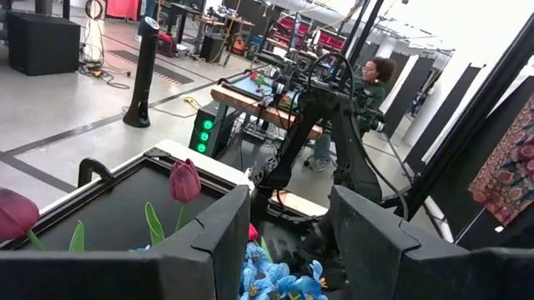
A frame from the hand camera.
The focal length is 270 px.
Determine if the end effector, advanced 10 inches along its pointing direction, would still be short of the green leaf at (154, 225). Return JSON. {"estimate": false}
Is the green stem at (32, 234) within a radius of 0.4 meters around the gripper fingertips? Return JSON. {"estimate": true}
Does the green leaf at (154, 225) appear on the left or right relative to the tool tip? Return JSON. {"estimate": "left"}
